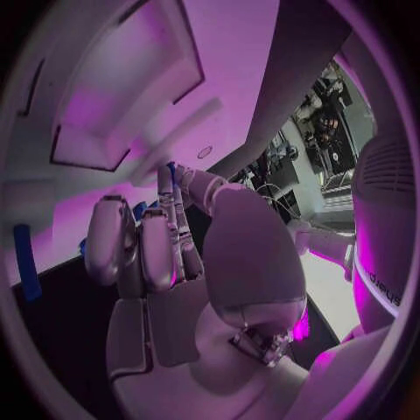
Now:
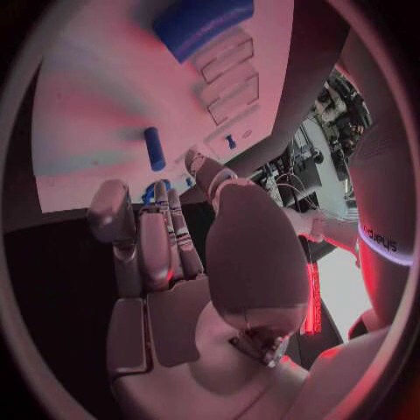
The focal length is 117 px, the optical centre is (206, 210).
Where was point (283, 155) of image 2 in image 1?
[260, 157]
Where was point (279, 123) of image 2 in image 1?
[256, 129]
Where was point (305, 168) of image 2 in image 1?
[282, 167]
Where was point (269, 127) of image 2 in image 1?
[242, 135]
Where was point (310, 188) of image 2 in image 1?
[287, 186]
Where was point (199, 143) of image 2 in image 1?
[122, 189]
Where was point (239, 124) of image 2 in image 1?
[185, 144]
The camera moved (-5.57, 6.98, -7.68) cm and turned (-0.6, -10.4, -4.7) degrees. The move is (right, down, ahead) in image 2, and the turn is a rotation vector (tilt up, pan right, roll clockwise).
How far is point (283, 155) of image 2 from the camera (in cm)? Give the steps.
In image 1: (260, 157)
Lens distortion: too large to triangulate
Depth by eye ≈ 65.6 cm
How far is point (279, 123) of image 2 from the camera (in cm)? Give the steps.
In image 1: (256, 129)
Lens distortion: too large to triangulate
Depth by eye ≈ 25.2 cm
